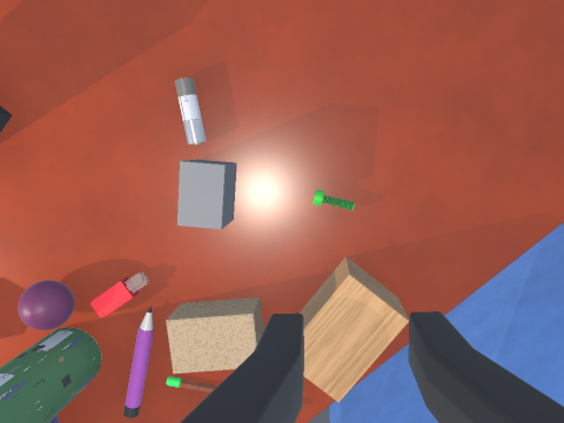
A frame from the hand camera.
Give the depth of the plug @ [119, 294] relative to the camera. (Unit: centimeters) It's 38.8cm away.
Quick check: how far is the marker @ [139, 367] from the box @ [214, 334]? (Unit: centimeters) About 8.7cm apart.
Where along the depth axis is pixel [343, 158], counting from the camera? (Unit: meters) Roughly 0.370m from the viewpoint.
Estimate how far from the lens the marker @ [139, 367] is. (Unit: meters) I'd say 0.397m.
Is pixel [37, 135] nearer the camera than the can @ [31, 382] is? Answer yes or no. No
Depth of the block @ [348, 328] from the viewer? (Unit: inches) I'd say 13.0in.
